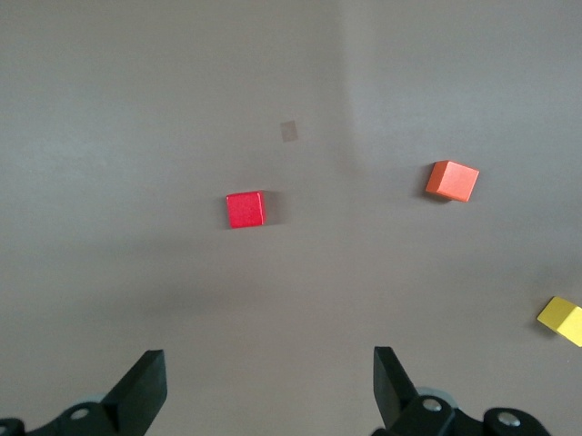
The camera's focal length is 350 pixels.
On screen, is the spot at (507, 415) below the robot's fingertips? yes
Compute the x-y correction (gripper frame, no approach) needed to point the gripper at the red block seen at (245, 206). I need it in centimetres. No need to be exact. left by 6cm and up by 5cm
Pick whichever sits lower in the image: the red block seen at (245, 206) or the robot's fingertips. the robot's fingertips
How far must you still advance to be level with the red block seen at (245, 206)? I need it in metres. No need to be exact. about 0.36m
